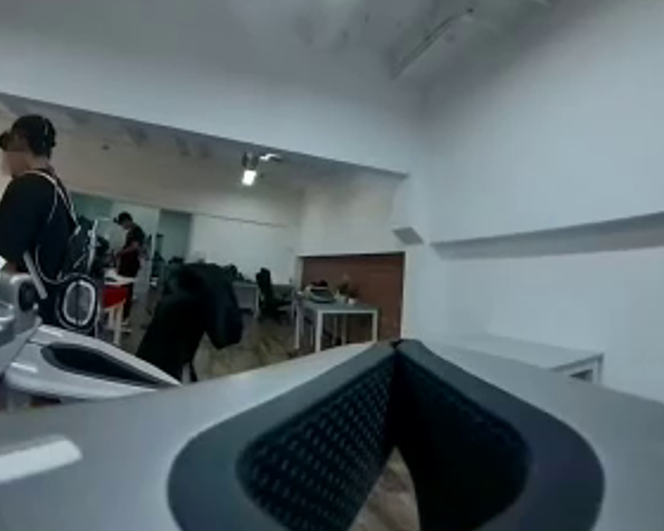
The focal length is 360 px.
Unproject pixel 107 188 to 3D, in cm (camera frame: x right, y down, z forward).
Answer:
(-366.7, -105.7, 545.7)

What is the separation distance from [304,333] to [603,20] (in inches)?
211.14

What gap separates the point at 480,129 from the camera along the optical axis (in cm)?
250.2

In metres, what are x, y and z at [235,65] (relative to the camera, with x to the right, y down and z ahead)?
(-0.890, -1.655, 2.750)

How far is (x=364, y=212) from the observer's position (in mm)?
4792

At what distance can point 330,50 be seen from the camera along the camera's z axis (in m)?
2.970

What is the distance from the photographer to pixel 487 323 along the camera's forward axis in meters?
2.657

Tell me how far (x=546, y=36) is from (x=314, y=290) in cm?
394.0

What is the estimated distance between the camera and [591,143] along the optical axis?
1553 millimetres

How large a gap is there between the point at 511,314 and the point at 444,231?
92.6cm

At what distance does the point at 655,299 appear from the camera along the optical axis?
1385 mm

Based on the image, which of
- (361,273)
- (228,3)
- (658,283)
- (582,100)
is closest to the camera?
(658,283)

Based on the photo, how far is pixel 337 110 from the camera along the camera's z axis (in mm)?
3024

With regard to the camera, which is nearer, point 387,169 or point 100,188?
point 387,169

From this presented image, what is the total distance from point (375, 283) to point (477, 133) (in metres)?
2.538

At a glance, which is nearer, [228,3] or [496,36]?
[496,36]

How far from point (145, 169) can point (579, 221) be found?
606.2 cm

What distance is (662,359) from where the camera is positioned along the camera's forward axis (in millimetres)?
1348

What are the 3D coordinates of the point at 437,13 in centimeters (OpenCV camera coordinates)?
(79.2, -199.6, 227.7)

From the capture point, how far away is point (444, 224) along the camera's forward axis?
297.3 centimetres

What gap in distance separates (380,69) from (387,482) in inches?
132.69

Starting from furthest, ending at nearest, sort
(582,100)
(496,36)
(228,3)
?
(228,3) > (496,36) > (582,100)
